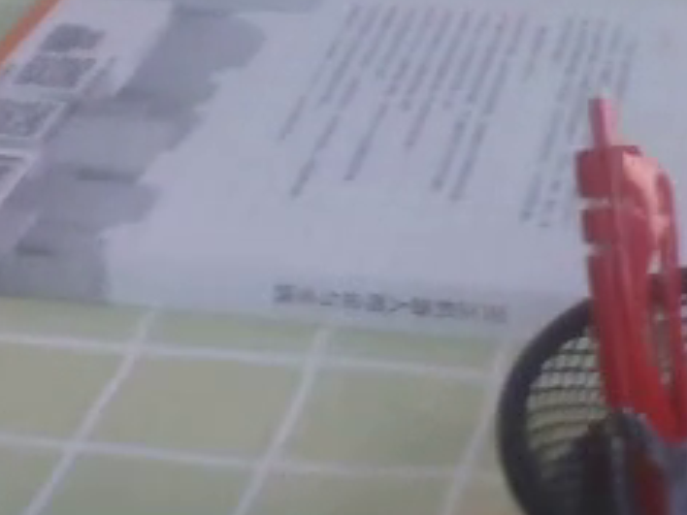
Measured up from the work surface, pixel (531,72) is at 1.5 cm.
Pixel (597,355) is 9.3 cm above the work surface.
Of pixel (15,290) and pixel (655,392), pixel (15,290) is lower.
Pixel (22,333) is 0.0 cm above the work surface.
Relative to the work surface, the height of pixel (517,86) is 1.6 cm.
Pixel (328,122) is 1.5 cm above the work surface.
